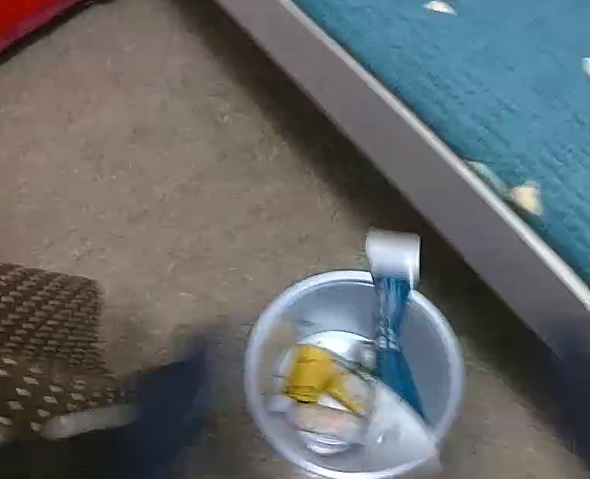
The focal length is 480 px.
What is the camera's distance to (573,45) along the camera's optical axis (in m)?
0.494

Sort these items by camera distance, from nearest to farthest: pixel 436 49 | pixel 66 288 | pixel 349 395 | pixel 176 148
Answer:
1. pixel 66 288
2. pixel 436 49
3. pixel 349 395
4. pixel 176 148

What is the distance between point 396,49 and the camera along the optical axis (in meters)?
0.483

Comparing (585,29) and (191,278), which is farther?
(191,278)

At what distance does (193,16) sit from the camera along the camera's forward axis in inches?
41.42

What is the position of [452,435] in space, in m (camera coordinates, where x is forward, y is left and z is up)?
(0.732, -0.254, -0.340)

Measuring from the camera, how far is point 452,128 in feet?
1.485

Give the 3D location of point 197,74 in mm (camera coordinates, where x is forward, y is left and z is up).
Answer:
(988, 222, 353)

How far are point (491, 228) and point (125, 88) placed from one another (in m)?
0.838

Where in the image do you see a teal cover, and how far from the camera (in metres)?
[533, 28], 0.503 metres

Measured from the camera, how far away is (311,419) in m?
0.693

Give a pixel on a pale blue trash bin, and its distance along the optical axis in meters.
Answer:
[260,396], 0.519 meters

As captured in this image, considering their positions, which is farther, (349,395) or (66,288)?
(349,395)

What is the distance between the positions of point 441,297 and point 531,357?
0.206m

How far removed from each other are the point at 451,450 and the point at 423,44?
64.0 centimetres

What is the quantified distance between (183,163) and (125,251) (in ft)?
0.675

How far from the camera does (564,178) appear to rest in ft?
1.377

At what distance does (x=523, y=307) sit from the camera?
51.0 cm

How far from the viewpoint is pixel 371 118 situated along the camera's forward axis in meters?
0.544
